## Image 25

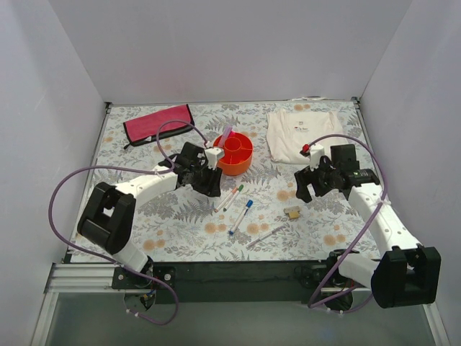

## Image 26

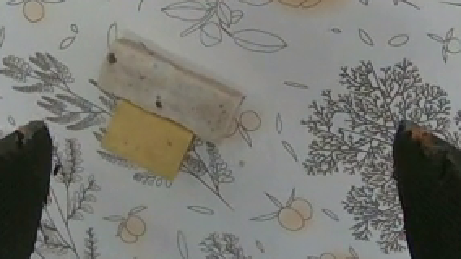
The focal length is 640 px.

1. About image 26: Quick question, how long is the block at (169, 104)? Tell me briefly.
In real life, the block at (169, 104) is about 2.2 inches long.
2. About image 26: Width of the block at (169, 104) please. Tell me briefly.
The real width of the block at (169, 104) is roughly 0.9 inches.
